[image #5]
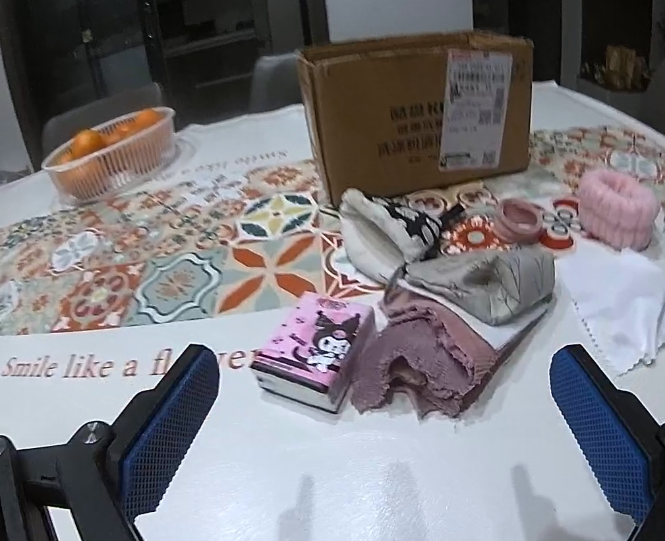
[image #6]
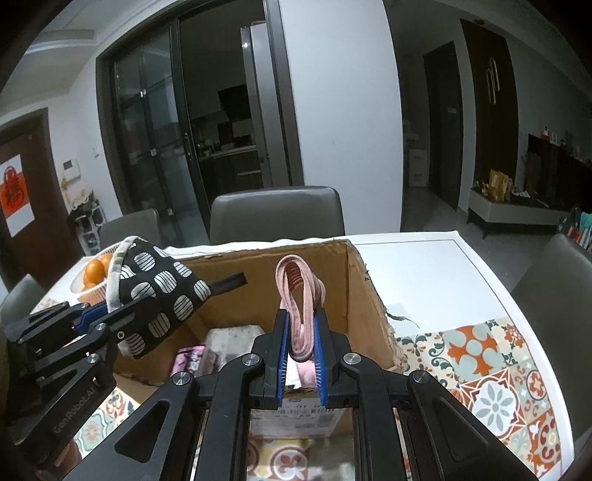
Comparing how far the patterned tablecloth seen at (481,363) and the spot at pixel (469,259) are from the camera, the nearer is the patterned tablecloth seen at (481,363).
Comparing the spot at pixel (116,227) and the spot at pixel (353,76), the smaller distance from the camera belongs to the spot at pixel (116,227).
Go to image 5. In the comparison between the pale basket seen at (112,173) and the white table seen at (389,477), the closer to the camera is the white table.
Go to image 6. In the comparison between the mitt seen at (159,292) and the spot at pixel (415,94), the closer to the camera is the mitt seen at (159,292).
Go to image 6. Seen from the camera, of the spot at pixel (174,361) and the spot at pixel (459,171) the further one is the spot at pixel (459,171).
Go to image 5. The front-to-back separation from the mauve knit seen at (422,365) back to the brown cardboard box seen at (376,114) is 14.9 centimeters.
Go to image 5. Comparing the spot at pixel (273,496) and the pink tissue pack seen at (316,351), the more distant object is the pink tissue pack seen at (316,351).
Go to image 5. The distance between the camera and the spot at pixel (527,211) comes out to 32.6 centimeters.
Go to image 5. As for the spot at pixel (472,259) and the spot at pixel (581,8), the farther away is the spot at pixel (581,8).
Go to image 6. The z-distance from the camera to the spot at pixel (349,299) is 24.9 centimeters.
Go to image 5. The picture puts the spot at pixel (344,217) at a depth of 35.0 centimeters.
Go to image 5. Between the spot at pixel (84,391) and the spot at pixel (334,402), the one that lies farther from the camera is the spot at pixel (84,391).
